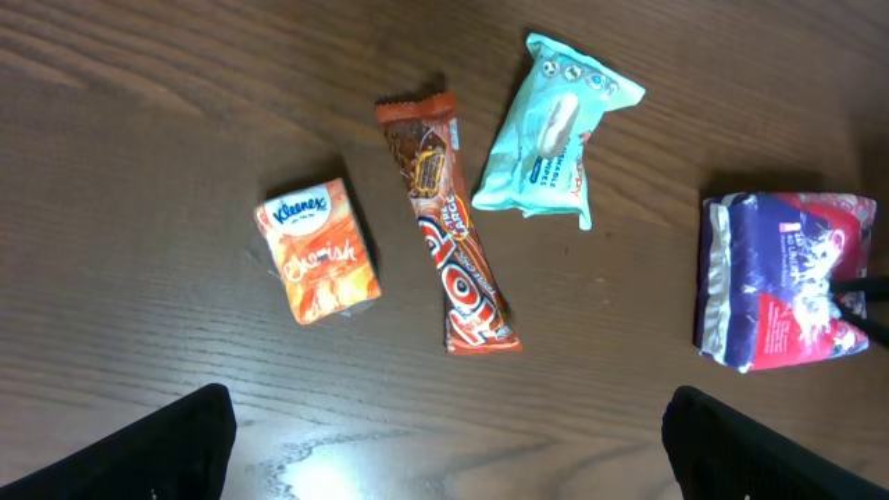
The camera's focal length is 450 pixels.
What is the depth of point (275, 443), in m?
0.291
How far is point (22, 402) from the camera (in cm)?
25.2
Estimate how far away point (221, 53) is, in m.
0.266
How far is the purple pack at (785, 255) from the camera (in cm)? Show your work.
Real size ~ 12.8 cm
Edge pixels: (780, 366), (789, 193)
Apparent size = sqrt((789 - 780)**2 + (366 - 193)**2) = 173 px
Depth = focal length * real size / apparent size = 450 * 12.8 / 173 = 33.3 cm
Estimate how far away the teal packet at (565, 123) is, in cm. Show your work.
Real size ~ 11.0 cm
Edge pixels: (535, 214), (588, 56)
Apparent size = sqrt((588 - 535)**2 + (214 - 56)**2) = 167 px
Depth = focal length * real size / apparent size = 450 * 11.0 / 167 = 29.6 cm
